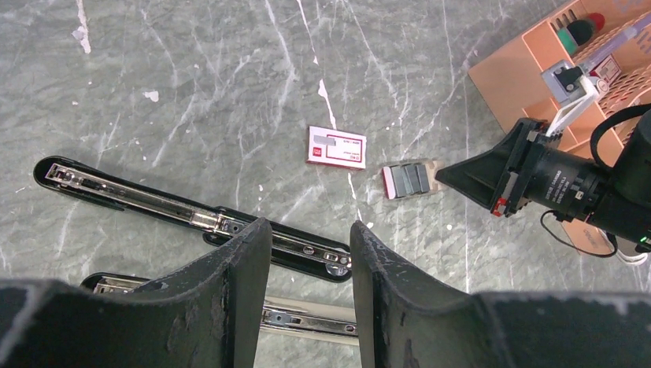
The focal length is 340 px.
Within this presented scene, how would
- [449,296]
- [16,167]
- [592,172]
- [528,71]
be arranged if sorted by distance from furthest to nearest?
[528,71] > [592,172] > [16,167] > [449,296]

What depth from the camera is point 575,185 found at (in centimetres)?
30.7

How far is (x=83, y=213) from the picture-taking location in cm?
28.6

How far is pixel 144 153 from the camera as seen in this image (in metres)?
0.312

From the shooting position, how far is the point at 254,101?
14.16 inches

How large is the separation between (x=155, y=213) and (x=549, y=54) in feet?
1.650

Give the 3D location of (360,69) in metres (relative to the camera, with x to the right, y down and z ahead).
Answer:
(0.042, -0.140, 0.416)

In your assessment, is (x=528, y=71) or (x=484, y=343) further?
(x=528, y=71)

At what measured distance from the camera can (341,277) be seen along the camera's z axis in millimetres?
354

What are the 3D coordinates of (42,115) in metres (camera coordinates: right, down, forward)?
(-0.243, -0.059, 0.288)

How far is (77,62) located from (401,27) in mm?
373

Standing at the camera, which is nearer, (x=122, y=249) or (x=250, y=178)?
(x=122, y=249)

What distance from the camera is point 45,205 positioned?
278 millimetres

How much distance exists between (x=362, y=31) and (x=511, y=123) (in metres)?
0.242

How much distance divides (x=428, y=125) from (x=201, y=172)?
28.5 centimetres

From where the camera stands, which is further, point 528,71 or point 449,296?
point 528,71

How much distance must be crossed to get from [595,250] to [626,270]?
0.376ft

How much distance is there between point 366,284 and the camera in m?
0.090

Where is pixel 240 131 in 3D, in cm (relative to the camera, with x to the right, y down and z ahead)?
(-8.7, -5.4, 34.8)

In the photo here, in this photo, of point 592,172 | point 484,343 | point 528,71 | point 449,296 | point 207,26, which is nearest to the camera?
point 484,343

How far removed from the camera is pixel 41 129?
11.24 inches

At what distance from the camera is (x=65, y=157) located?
0.274 metres

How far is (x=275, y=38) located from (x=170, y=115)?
0.147 metres
